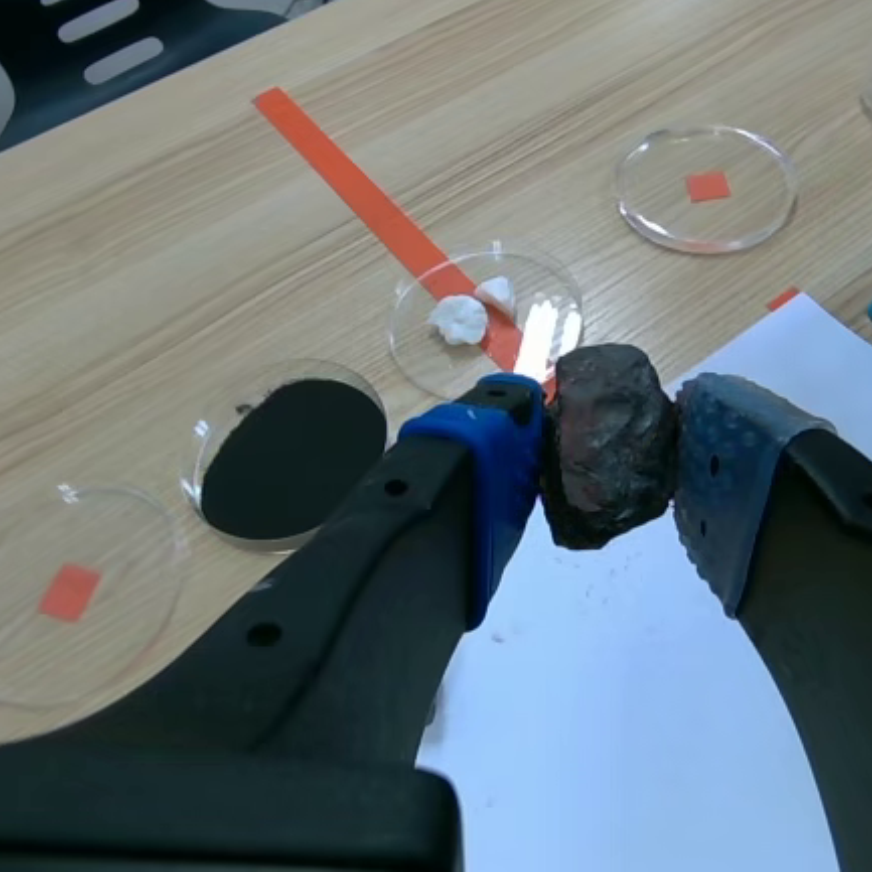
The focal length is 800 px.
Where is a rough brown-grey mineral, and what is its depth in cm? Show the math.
Location: (615, 423)
Edge pixels: (606, 540), (615, 345)
Size in the image = √((615 − 606)² + (540 − 345)²) = 195 px
Actual size ≈ 3.3 cm
Distance = focal length × actual size / size in the image = 800 × 3.3 / 195 = 13.5 cm
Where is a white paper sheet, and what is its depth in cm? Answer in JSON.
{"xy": [615, 736], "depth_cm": 26.4}
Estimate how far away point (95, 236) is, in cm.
41.9
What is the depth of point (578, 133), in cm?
43.7
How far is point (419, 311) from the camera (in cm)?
37.4
